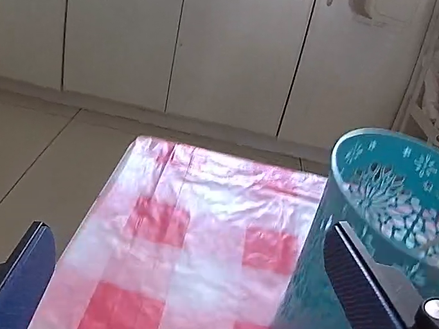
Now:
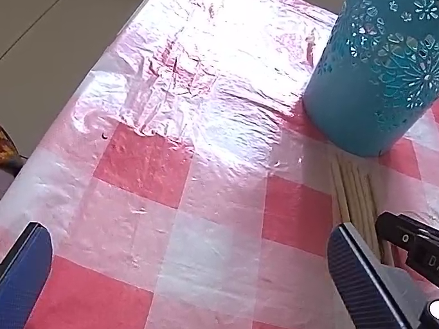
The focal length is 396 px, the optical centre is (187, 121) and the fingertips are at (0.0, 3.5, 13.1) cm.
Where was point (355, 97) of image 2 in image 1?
out of view
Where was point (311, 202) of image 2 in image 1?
out of view
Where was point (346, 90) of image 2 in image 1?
out of view
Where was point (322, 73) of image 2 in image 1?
[285, 315]
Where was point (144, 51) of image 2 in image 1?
[75, 306]
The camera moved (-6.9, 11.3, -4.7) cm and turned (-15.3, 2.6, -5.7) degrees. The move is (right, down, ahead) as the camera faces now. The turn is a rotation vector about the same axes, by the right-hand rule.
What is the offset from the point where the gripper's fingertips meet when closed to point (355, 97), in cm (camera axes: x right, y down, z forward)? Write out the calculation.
In image 1: out of view, so can't triangulate
Estimated depth ≈ 29.6 cm
Right of the camera ≈ 13.4 cm
Down from the camera ≈ -1.9 cm
Offset = (right, down, depth) - fingertips = (13.4, -1.9, 29.6) - (0.0, 3.5, 13.1) = (13.4, -5.4, 16.5) cm
If I closed now, would that point be between the fingertips? no
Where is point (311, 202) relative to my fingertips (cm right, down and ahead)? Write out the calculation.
In image 1: out of view, so can't triangulate
Estimated depth ≈ 27.1 cm
Right of the camera ≈ 8.9 cm
Down from the camera ≈ 5.9 cm
Offset = (right, down, depth) - fingertips = (8.9, 5.9, 27.1) - (0.0, 3.5, 13.1) = (8.9, 2.4, 14.0) cm
If I closed now, would that point be between the fingertips? no
